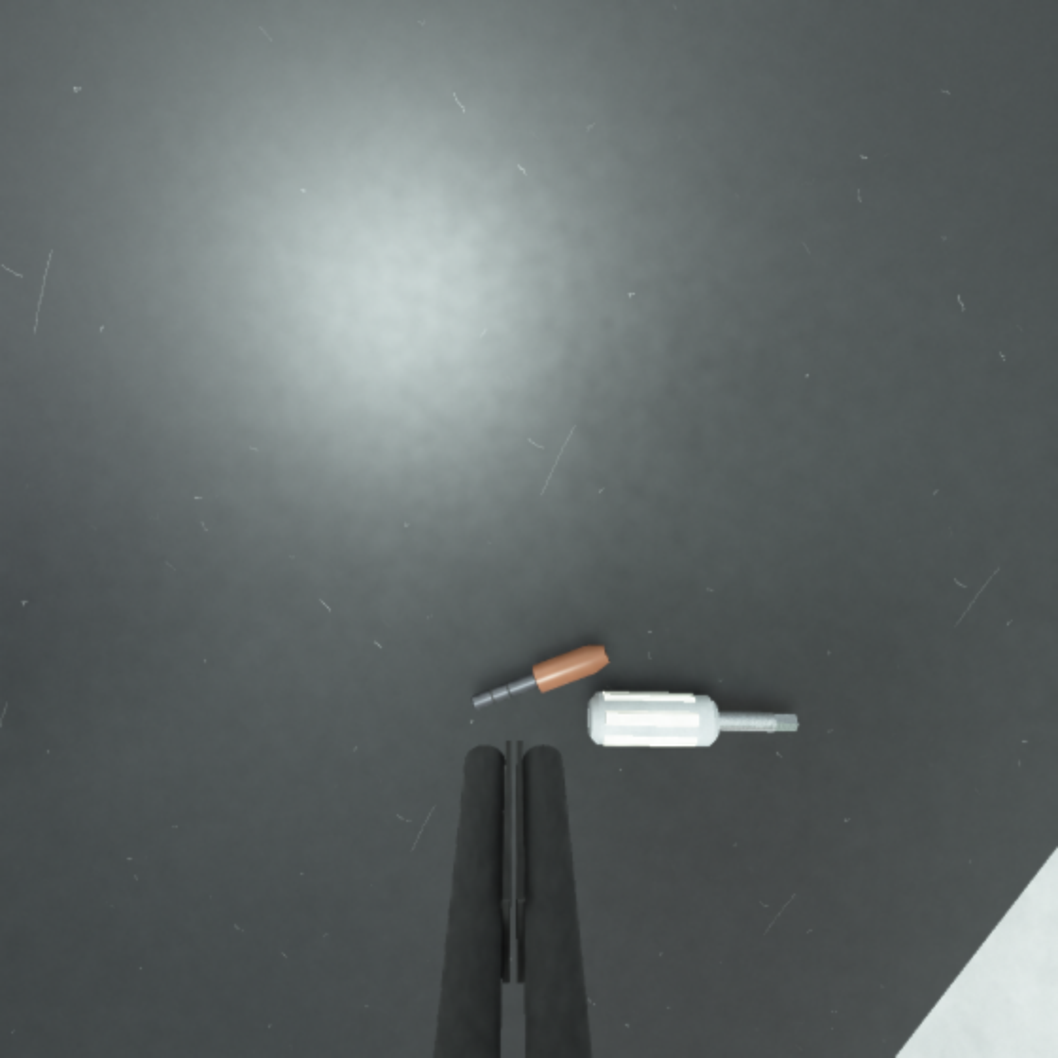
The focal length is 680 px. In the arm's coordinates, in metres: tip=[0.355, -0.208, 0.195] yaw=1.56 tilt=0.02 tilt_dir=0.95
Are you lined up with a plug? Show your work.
Plug: at (548, 675)
Where the gripper would land: (508, 501)
Offset right in the picture ≈ 0.017 m
Offset up in the picture ≈ -0.072 m
Picture right, in the arm's axes = (cos(yaw), sin(yaw)) = (cos(1.56), sin(1.56)) = (0.011, 1.000)
Picture up, in the arm's axes = (-sin(yaw), cos(yaw)) = (-1.000, 0.011)
Move = offset right · picture right + offset up · picture up = 0.017 · (0.011, 1.000) + (-0.072) · (-1.000, 0.011) = (0.072, 0.016) m
New position = tip + move = (0.355, -0.208) + (0.072, 0.016) = (0.427, -0.192) m
Length of the move = √(0.072² + 0.016²) = 0.074 m
Lined up (within 0.02 m)? 0.074 ≥ 0.02, so no
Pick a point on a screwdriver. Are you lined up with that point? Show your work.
Screwdriver: at (671, 718)
Where the gripper would land: (508, 501)
Offset right in the picture ≈ 0.067 m
Offset up in the picture ≈ -0.087 m
Picture right, in the arm's axes = (cos(yaw), sin(yaw)) = (cos(1.56), sin(1.56)) = (0.011, 1.000)
Picture up, in the arm's axes = (-sin(yaw), cos(yaw)) = (-1.000, 0.011)
Move = offset right · picture right + offset up · picture up = 0.067 · (0.011, 1.000) + (-0.087) · (-1.000, 0.011) = (0.088, 0.066) m
New position = tip + move = (0.355, -0.208) + (0.088, 0.066) = (0.443, -0.142) m
Length of the move = √(0.088² + 0.066²) = 0.110 m
Lined up (within 0.02 m)? 0.110 ≥ 0.02, so no
